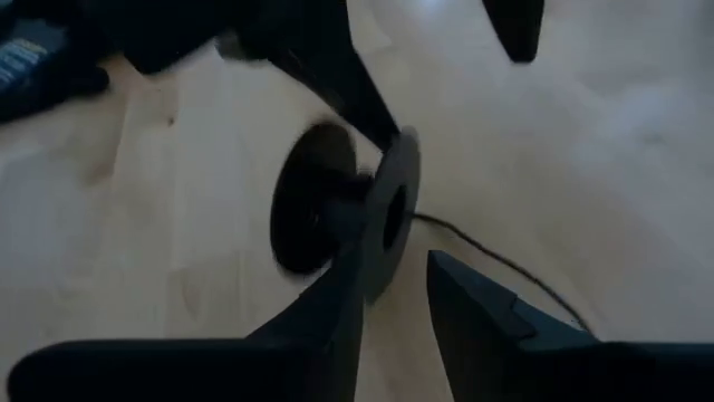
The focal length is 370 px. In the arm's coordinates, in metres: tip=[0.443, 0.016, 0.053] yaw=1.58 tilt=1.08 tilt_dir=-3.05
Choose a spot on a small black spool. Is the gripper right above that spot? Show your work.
Small black spool: pixel (340, 207)
Going straight down, the gripper lands at: (406, 330)
Gap right in the image ≈ -0.018 m
Gap up in the image ≈ 0.026 m
Image right, in the arm's axes = (cos(yaw), sin(yaw)) = (cos(1.58), sin(1.58)) = (-0.009, 1.000)
Image up, in the arm's axes = (-sin(yaw), cos(yaw)) = (-1.000, -0.009)
Move = gap right × image right + gap up × image up = -0.018 × (-0.009, 1.000) + 0.026 × (-1.000, -0.009) = (-0.026, -0.018) m
Target = tip + move = (0.443, 0.016) + (-0.026, -0.018) = (0.417, -0.002) m
Distance to move = √((-0.026)² + (-0.018)²) = 0.032 m
Lined up (within 0.02 m)? 0.032 ≥ 0.02, so no
